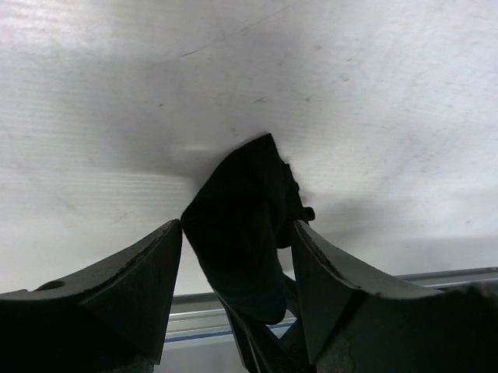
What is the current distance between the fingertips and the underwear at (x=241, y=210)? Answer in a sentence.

The underwear at (x=241, y=210) sits 0.3 inches from the gripper's fingertips.

